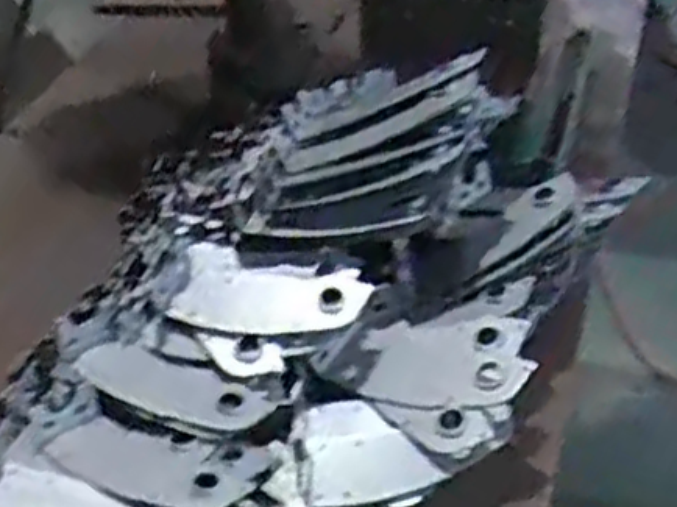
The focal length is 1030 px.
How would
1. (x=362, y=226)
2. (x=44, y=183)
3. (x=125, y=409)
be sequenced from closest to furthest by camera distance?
(x=125, y=409) → (x=362, y=226) → (x=44, y=183)

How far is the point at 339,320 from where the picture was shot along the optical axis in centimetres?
87.5

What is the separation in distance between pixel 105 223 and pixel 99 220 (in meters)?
0.011

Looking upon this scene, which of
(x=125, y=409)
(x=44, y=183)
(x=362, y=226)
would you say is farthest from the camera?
(x=44, y=183)

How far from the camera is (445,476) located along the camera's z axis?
2.682 feet

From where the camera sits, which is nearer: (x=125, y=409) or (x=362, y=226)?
(x=125, y=409)

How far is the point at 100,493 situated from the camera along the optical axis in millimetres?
769

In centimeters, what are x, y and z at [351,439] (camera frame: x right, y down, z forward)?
(1.1, 15.3, 84.9)

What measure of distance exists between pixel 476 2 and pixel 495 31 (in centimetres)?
4.4

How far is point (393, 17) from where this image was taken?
1.287 meters

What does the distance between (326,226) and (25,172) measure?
59.5cm

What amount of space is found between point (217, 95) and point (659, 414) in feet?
2.992

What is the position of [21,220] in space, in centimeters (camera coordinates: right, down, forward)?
(-42.5, -4.4, 135.8)

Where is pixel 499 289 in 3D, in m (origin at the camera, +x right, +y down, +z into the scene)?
(0.144, 0.032, 0.932)

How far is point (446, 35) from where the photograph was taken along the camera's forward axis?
127.6 cm

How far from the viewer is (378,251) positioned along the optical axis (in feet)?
3.152

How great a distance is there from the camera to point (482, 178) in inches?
44.13

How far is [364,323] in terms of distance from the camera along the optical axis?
92.6 cm

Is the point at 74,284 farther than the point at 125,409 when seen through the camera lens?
Yes

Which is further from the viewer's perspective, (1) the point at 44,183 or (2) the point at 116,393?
(1) the point at 44,183

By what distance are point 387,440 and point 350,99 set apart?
13.87 inches

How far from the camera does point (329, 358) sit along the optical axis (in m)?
0.882

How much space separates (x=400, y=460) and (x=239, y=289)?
0.210m
